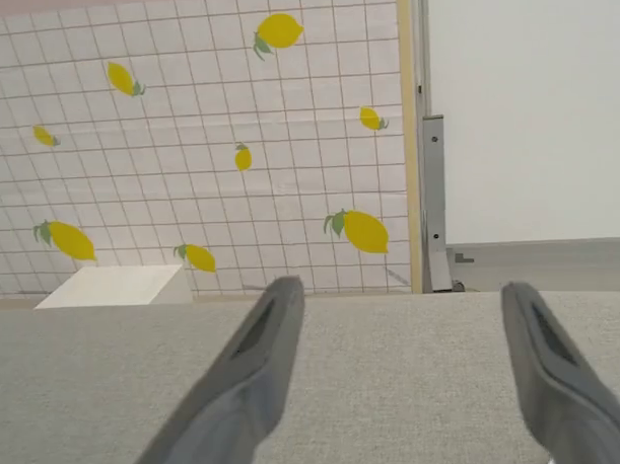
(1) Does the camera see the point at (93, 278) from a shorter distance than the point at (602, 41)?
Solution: no
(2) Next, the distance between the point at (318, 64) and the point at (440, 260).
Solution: 47.7 centimeters
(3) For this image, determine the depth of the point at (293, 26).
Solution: 81.8 centimeters
